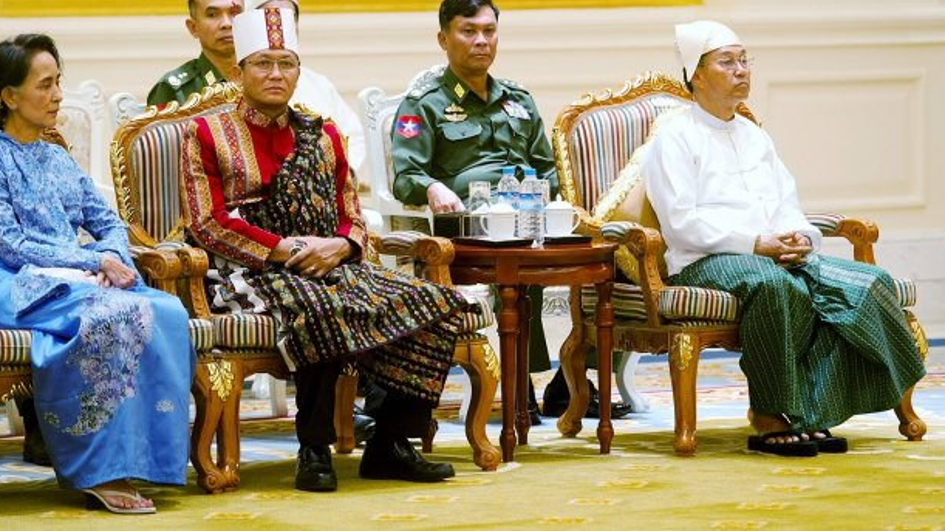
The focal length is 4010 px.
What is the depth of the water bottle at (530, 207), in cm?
1173.4
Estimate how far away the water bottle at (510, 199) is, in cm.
1196.1
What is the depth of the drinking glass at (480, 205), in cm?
1204.7
